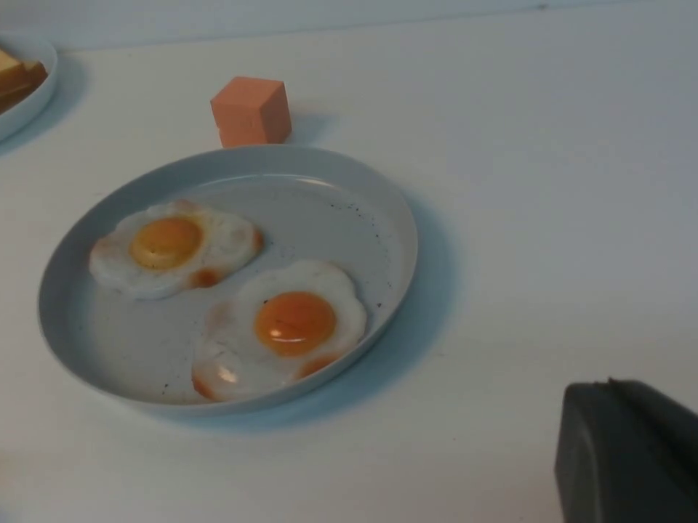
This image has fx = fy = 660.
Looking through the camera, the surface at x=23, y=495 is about 26.0 centimeters away.
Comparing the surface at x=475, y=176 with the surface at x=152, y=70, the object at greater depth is the surface at x=152, y=70.
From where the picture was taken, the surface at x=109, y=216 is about 36.5 centimeters away.
